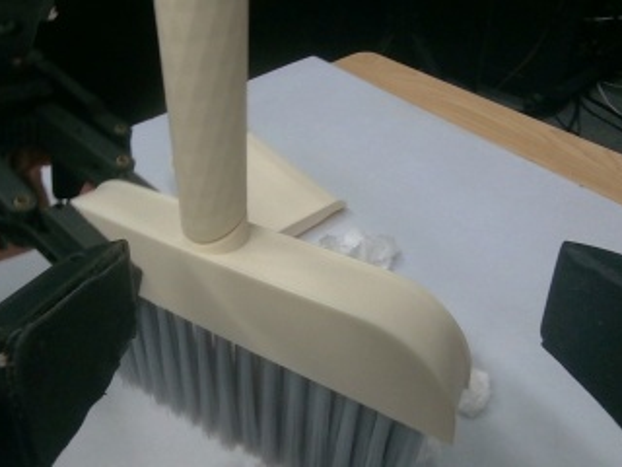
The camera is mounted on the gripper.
### Which one is more in the foreground, the surface at (584,407) or the surface at (418,125)?
The surface at (584,407)

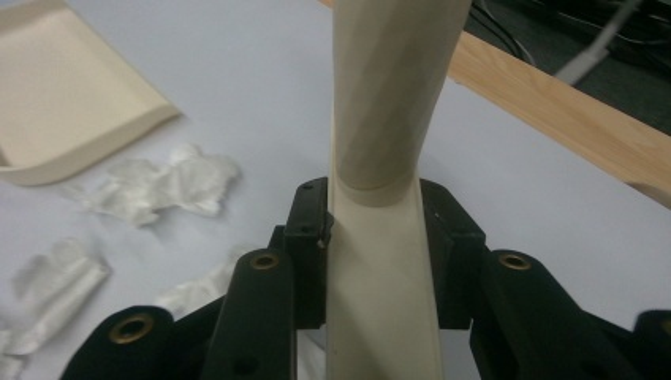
### Which one is more in the foreground, the surface at (561,22) or the surface at (364,353)?
The surface at (364,353)

